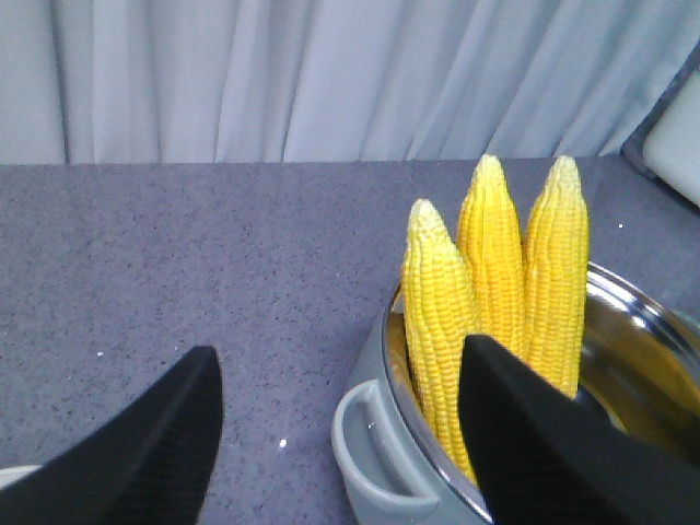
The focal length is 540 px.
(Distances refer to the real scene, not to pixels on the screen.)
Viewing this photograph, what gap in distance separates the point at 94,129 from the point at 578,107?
65.3cm

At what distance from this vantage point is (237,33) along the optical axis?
54.5 centimetres

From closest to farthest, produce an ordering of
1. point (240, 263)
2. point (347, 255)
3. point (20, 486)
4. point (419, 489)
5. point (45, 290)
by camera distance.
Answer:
point (20, 486)
point (419, 489)
point (45, 290)
point (240, 263)
point (347, 255)

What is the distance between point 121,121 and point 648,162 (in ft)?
2.471

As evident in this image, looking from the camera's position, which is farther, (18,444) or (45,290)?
(45,290)

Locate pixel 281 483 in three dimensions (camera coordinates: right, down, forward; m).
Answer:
(-0.040, 0.170, 0.383)

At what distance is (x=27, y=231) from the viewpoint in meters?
0.511

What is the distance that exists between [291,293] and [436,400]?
22.8 centimetres

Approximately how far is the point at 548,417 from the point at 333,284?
45.7cm

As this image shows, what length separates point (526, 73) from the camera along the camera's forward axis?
0.715 metres

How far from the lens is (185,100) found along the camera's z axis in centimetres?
60.1

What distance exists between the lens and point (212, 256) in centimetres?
53.6

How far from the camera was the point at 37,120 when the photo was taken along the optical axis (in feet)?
1.825

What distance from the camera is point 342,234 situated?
603mm

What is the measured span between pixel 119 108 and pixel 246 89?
13.3cm

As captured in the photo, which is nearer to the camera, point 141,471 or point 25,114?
point 141,471

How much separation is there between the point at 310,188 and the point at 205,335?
9.93 inches

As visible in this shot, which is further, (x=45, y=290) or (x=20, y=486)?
(x=45, y=290)

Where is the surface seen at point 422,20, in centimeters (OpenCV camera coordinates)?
(9.7, -25.4, 62.8)

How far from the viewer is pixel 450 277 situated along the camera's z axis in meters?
0.316

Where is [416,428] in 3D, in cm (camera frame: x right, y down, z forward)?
(4.0, 9.7, 28.2)

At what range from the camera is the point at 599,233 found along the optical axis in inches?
28.01

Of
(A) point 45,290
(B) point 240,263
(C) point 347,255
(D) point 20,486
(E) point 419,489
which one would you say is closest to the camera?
(D) point 20,486
